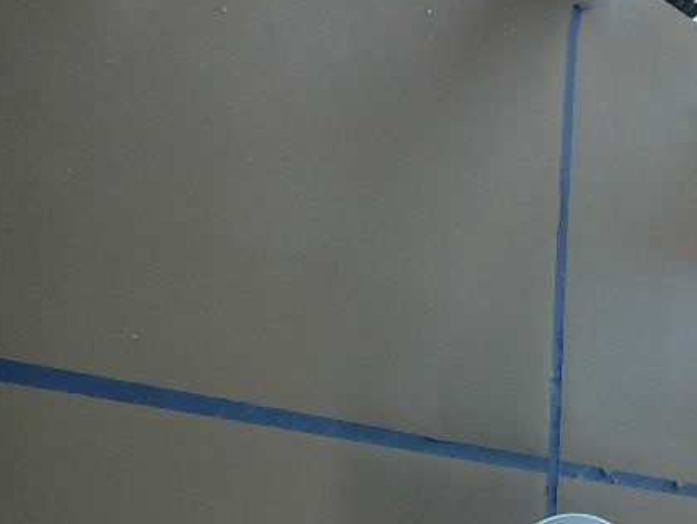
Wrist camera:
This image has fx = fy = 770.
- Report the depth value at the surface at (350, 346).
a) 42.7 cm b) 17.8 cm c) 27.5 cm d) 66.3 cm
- a)
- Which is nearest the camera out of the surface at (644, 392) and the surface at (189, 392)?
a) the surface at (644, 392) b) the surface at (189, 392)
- b)
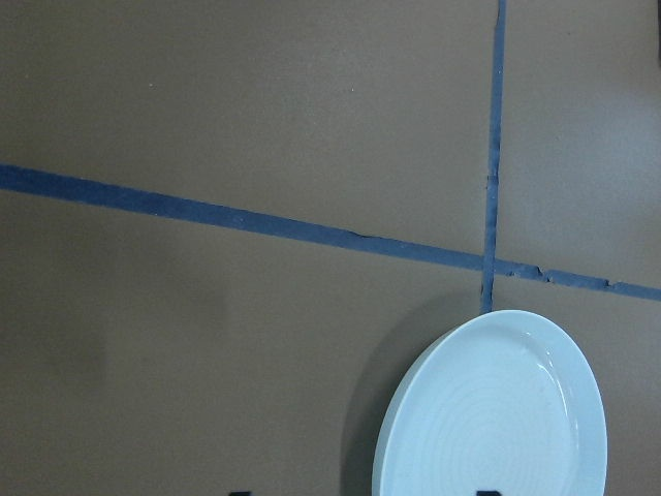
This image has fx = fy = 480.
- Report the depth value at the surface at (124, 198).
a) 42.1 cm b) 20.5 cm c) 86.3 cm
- b)
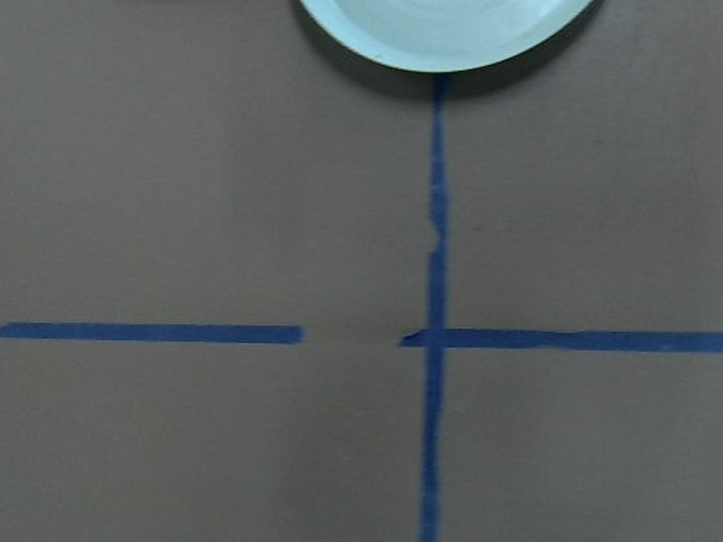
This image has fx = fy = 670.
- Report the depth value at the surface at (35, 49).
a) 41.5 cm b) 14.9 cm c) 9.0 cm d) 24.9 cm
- a)
